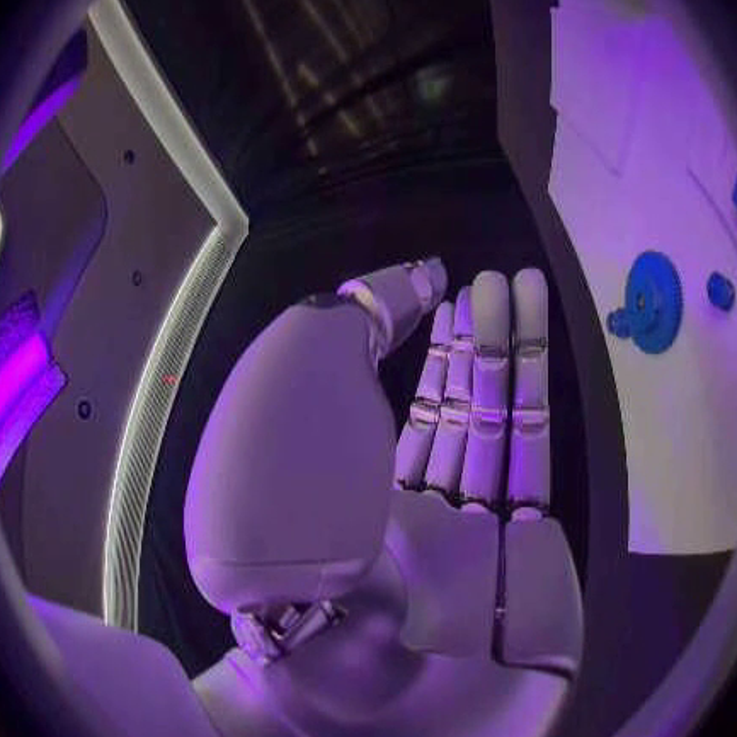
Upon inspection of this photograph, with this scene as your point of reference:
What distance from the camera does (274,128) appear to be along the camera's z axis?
953 mm

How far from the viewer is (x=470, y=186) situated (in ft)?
2.511

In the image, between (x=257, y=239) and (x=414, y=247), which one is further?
(x=257, y=239)

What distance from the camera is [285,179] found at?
1.198 meters

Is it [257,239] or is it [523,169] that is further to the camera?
[257,239]

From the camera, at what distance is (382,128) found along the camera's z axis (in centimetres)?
85.1

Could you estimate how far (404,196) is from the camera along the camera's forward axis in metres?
0.890

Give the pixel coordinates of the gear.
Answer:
(651, 302)

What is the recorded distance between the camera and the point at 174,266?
1101mm

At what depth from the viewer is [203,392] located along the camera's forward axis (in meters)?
1.026

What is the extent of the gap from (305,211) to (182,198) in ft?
2.989

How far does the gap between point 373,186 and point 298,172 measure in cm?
51.2

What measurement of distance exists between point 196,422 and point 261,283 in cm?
67.3

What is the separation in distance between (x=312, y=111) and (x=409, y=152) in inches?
20.71

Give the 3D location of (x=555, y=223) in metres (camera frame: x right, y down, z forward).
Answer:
(0.285, -0.173, 0.251)

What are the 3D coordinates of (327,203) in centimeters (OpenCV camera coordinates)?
(-22.4, -70.8, 110.3)

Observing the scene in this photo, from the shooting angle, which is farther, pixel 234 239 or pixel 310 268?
pixel 234 239

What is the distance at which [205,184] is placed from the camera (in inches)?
45.93
